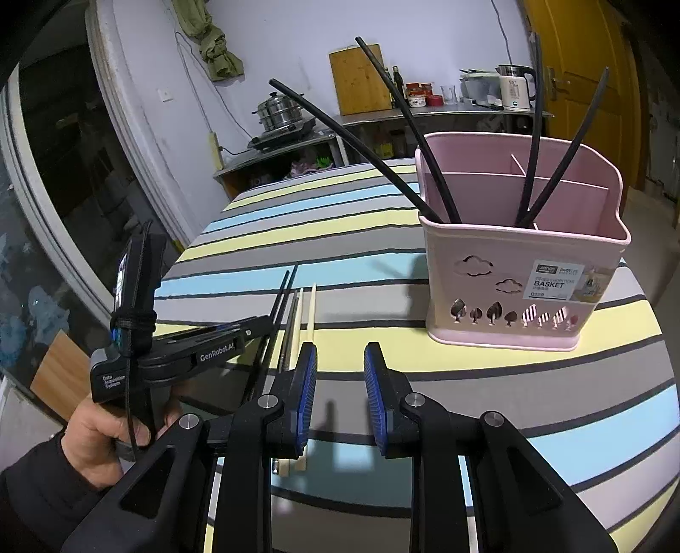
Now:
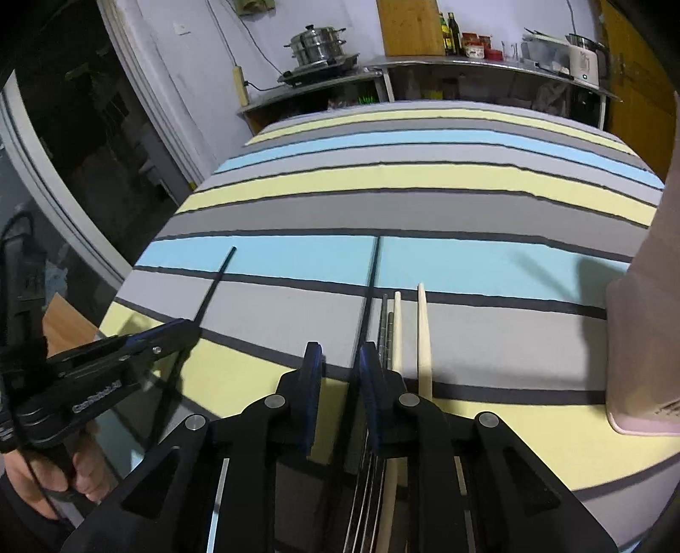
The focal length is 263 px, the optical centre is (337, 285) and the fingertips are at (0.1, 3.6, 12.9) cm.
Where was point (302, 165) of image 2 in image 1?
[262, 226]
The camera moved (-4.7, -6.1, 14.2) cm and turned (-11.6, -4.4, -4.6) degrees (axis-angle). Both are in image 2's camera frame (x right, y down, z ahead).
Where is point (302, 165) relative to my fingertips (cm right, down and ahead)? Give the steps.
In image 1: (262, 226)
Lens distortion: too large to triangulate
Depth ~ 28.4 cm
Right of the camera ~ -4.1 cm
Down from the camera ~ -14.1 cm
From the fingertips = (right, down, depth) - fingertips = (-4.1, -14.1, 28.4) - (0.1, 3.6, 12.9) = (-4.2, -17.7, 15.5) cm
Is that point where the fingertips would close? no
